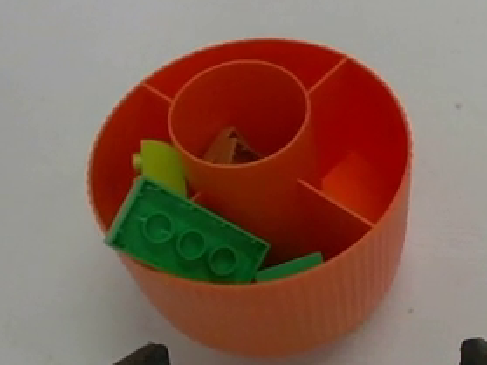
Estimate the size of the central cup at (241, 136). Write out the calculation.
Physical size ≈ 7.9 cm
Opposite edges: (232, 61), (253, 233)
Apparent size = √((253 - 232)² + (233 - 61)²) = 173 px
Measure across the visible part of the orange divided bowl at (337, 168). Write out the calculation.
Physical size ≈ 16.1 cm
Opposite edges: (249, 41), (249, 353)
Apparent size = 353 - 41 = 312 px
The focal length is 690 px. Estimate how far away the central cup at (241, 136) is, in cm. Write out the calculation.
Distance from the camera = focal length × physical size / apparent size = 690 × 7.9 / 173 = 31.5 cm
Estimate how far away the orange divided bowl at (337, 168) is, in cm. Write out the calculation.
Distance from the camera = focal length × physical size / apparent size = 690 × 16.1 / 312 = 35.6 cm
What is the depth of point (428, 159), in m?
0.429
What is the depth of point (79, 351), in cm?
37.2
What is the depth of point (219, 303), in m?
0.290
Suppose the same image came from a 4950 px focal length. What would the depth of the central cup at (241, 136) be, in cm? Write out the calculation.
Distance from the camera = focal length × physical size / apparent size = 4950 × 7.9 / 173 = 226.0 cm
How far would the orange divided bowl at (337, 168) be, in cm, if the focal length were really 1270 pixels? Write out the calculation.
Distance from the camera = focal length × physical size / apparent size = 1270 × 16.1 / 312 = 65.5 cm
